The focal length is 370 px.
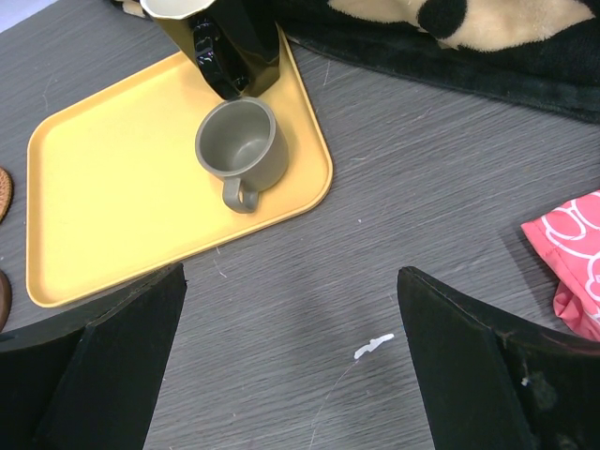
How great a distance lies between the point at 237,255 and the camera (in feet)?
1.001

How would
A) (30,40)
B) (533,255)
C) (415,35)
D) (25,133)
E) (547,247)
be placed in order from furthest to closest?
(30,40)
(25,133)
(415,35)
(533,255)
(547,247)

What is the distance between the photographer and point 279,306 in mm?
282

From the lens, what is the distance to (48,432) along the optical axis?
7.2 centimetres

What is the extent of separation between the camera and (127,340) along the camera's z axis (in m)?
0.101

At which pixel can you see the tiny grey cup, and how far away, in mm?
(239,145), 319 mm

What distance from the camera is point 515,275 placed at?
24.2 cm

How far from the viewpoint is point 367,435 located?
0.239 m

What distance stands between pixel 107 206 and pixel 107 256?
0.168 feet

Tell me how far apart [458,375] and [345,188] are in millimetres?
214

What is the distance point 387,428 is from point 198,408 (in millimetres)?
139

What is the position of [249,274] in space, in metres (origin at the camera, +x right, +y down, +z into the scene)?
(-0.036, 0.036, 0.297)

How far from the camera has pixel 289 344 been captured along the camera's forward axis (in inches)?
10.67

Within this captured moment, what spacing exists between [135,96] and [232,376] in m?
0.307

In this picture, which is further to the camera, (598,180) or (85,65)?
(85,65)

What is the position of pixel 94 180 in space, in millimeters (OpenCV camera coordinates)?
(-205, -50, 373)

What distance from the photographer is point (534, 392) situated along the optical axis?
64mm

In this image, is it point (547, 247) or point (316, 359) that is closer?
point (547, 247)
